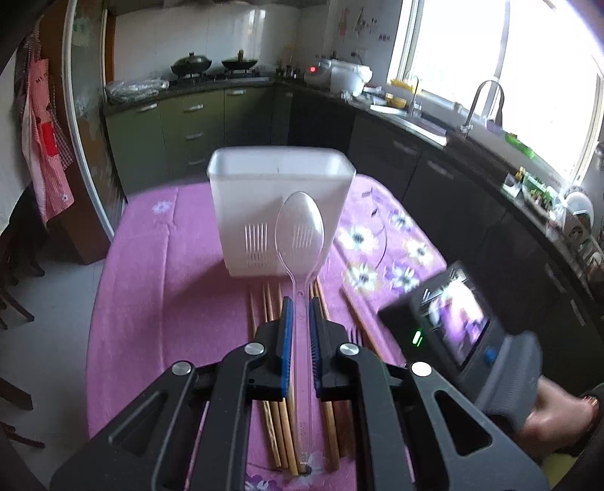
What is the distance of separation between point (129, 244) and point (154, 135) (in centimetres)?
143.2

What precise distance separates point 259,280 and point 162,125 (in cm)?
158.6

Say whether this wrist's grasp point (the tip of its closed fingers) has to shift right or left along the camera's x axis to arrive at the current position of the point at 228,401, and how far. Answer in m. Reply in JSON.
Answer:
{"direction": "left", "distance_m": 0.020}

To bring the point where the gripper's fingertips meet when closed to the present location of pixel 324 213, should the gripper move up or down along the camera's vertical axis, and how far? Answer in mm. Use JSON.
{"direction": "up", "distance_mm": 71}

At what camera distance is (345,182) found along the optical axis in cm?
22.1

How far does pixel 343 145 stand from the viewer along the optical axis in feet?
3.766

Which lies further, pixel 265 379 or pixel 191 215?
pixel 191 215

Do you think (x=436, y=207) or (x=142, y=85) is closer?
(x=436, y=207)

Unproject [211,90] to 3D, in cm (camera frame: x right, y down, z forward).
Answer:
(-61.8, -109.8, 126.4)

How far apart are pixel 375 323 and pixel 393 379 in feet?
0.766

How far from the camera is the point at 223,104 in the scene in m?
1.389

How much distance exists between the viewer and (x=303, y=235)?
144mm

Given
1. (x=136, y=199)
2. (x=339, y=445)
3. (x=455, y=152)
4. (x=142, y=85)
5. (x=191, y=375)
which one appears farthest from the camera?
(x=142, y=85)

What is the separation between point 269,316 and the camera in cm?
27.7

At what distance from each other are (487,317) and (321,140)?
4.443 ft

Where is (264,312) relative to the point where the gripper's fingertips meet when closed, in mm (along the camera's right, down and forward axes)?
(-44, 46, 149)

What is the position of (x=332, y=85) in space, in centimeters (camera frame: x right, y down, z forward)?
(20.1, -100.1, 117.2)

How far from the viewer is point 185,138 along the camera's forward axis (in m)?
1.424

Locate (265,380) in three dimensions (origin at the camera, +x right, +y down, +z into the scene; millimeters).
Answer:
(-11, 44, 68)

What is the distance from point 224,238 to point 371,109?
1.058 m

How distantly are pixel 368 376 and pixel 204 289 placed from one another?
272 mm

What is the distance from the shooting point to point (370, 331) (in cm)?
27.6

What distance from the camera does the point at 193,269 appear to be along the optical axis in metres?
0.310

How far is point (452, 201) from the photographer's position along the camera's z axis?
2.404ft

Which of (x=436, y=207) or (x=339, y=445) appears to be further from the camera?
(x=436, y=207)

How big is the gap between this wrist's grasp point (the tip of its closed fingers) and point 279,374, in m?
0.060

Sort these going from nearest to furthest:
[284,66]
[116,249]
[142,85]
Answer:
[116,249] → [142,85] → [284,66]
